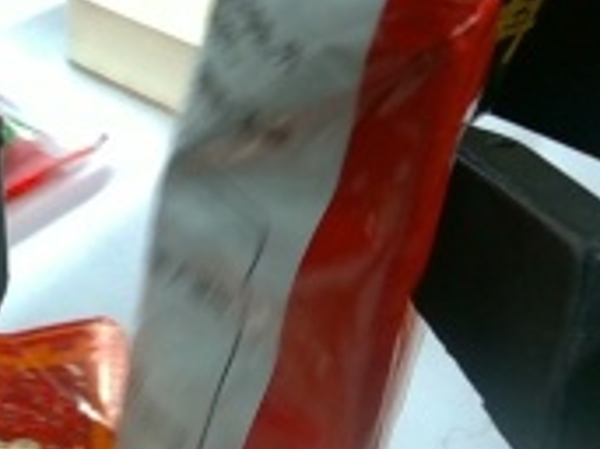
<question>In this picture, how far from the camera is the surface at x=250, y=338?</question>
<answer>Estimated at 3.1 inches.</answer>
<question>What depth would a depth sensor at the camera report for the surface at x=577, y=401?</question>
<answer>It's roughly 3.3 inches from the lens.</answer>
<question>Distance of the surface at x=500, y=394 from the lens?</question>
<answer>Somewhere near 3.6 inches.</answer>
